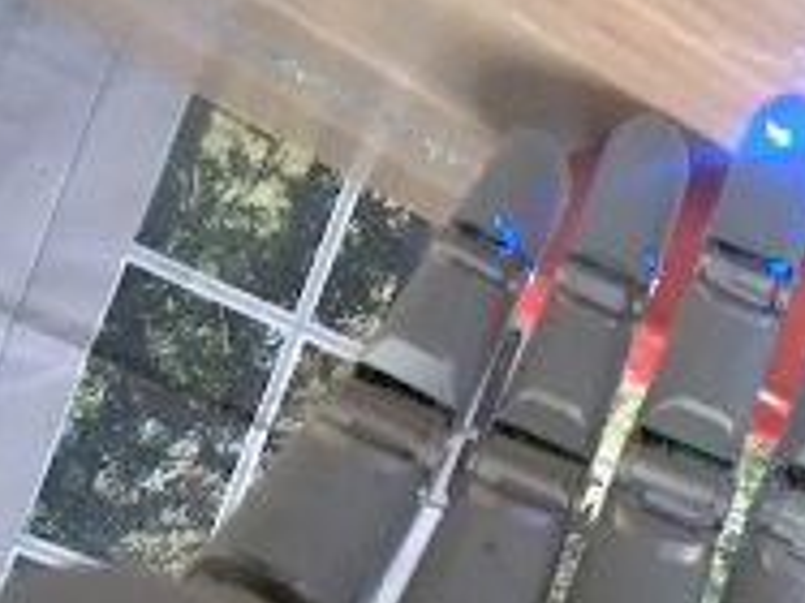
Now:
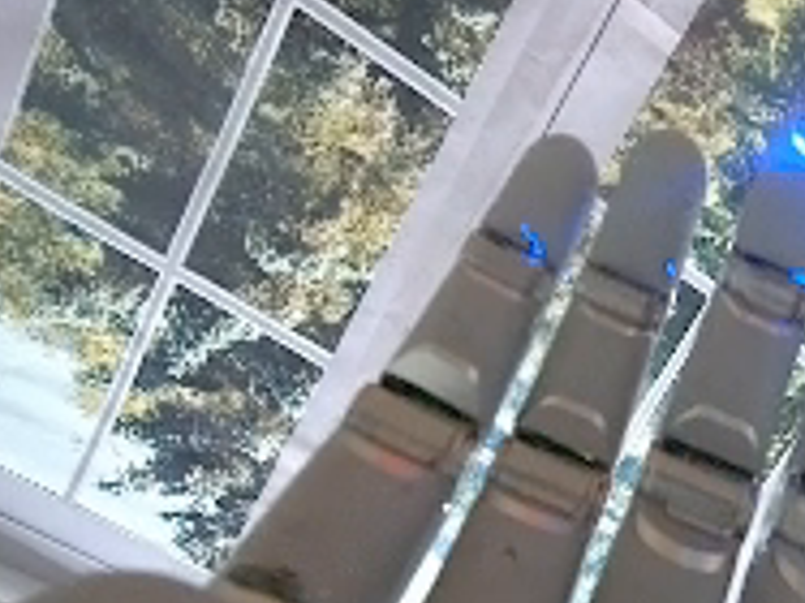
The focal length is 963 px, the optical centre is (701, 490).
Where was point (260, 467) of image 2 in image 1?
out of view
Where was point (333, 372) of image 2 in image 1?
out of view
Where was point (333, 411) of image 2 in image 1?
out of view
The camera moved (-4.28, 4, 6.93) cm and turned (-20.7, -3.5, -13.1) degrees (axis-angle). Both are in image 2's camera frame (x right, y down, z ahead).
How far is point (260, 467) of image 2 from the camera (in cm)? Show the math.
Same point in image 1: out of view, so can't triangulate
Estimated depth ~ 72.9 cm
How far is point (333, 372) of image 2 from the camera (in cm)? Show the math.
Same point in image 1: out of view, so can't triangulate
Estimated depth ~ 70.5 cm
